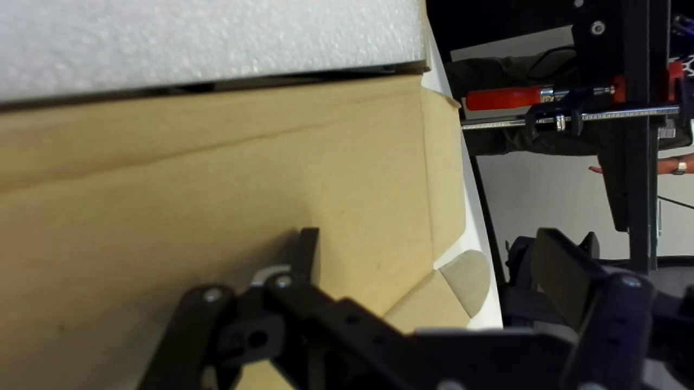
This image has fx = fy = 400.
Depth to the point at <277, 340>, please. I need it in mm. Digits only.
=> 115
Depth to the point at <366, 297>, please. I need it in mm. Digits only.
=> 199
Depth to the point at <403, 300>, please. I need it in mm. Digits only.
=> 227
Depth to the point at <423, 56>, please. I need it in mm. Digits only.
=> 215
